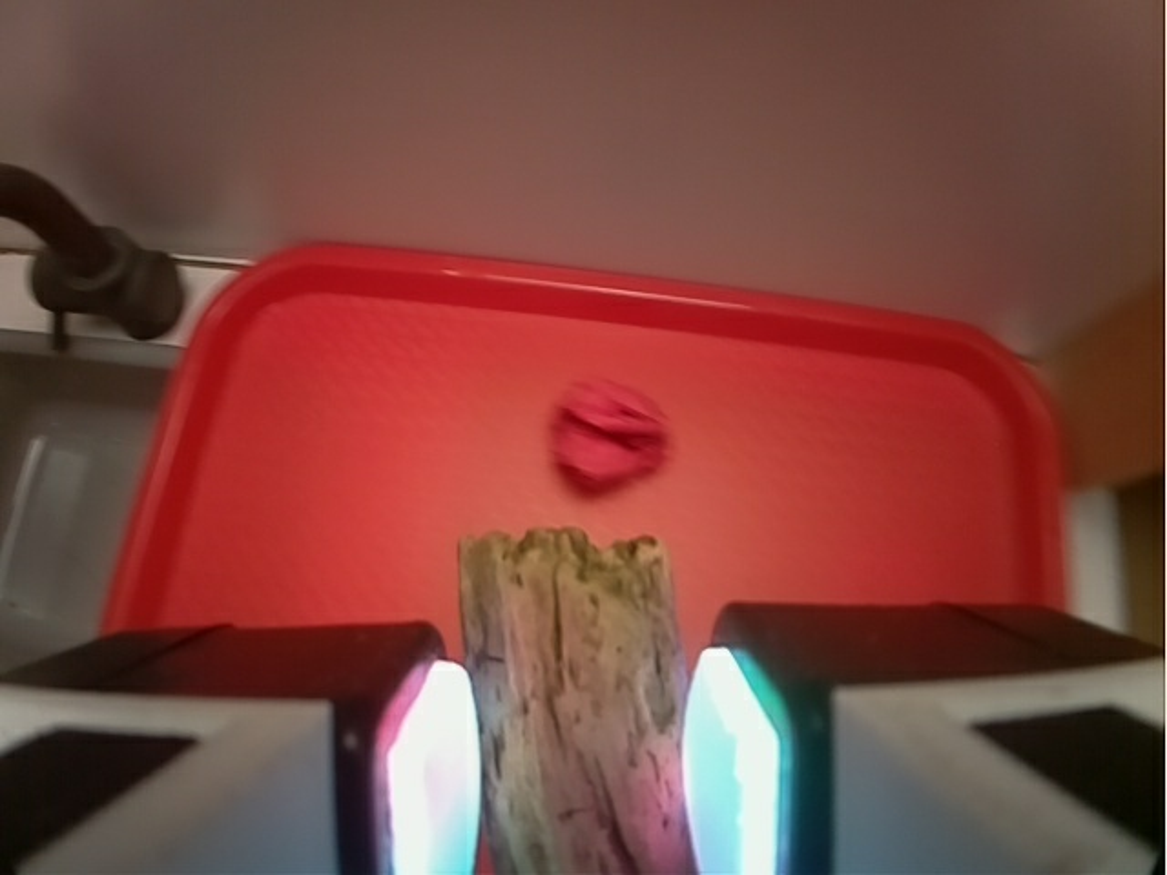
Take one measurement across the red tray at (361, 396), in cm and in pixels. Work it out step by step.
Physical size ≈ 45.2 cm
Edges: (158, 433), (1058, 498)
Size in pixels = √((1058 − 158)² + (498 − 433)²) = 902 px
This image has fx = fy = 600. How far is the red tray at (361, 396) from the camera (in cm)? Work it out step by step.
Distance from the camera = focal length × physical size / size in pixels = 600 × 45.2 / 902 = 30.1 cm
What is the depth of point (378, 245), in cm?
32.9
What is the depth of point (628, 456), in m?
0.288
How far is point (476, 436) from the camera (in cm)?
30.4
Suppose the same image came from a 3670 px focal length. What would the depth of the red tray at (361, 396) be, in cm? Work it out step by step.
Distance from the camera = focal length × physical size / size in pixels = 3670 × 45.2 / 902 = 183.9 cm
